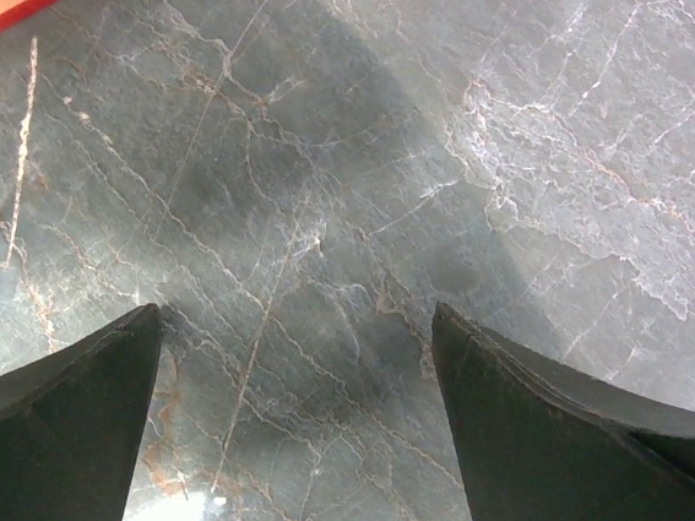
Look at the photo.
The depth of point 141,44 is 15.2 cm.
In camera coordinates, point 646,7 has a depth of 17.2 cm.
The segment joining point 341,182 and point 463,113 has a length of 4.3 cm.
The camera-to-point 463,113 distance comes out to 16.4 cm.
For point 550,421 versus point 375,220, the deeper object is point 375,220.
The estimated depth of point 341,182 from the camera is 15.9 cm.
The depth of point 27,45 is 14.8 cm.
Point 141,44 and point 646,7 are 15.6 cm apart.
